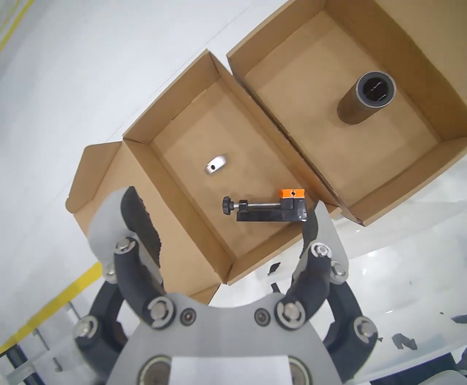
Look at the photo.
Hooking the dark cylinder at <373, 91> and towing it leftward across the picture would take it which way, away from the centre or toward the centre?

Toward the centre

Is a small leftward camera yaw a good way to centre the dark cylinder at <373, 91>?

No

